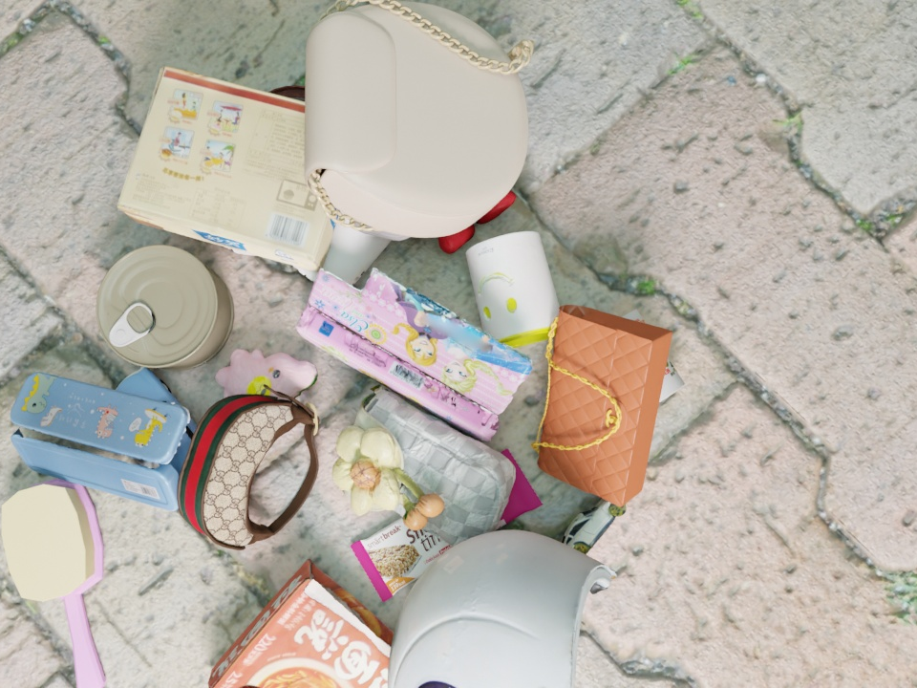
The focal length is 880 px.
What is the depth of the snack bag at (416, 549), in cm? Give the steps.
Opposite edges: (366, 574), (525, 477)
Physical size ≈ 19.5 cm
Apparent size = √((525 - 366)² + (574 - 477)²) = 186 px
Depth = focal length · physical size / apparent size = 880 · 19.5 / 186 = 92.3 cm
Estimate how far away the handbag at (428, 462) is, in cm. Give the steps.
Opposite edges: (350, 425), (504, 510)
Physical size ≈ 17.2 cm
Apparent size = √((504 - 350)² + (510 - 425)²) = 176 px
Depth = focal length · physical size / apparent size = 880 · 17.2 / 176 = 86.0 cm
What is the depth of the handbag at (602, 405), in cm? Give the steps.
Opposite edges: (614, 315), (579, 489)
Physical size ≈ 17.3 cm
Apparent size = √((614 - 579)² + (489 - 315)²) = 177 px
Depth = focal length · physical size / apparent size = 880 · 17.3 / 177 = 86.0 cm
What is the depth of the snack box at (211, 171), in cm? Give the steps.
Opposite edges: (128, 169), (332, 231)
Physical size ≈ 21.3 cm
Apparent size = √((332 - 128)² + (231 - 169)²) = 213 px
Depth = focal length · physical size / apparent size = 880 · 21.3 / 213 = 88.0 cm
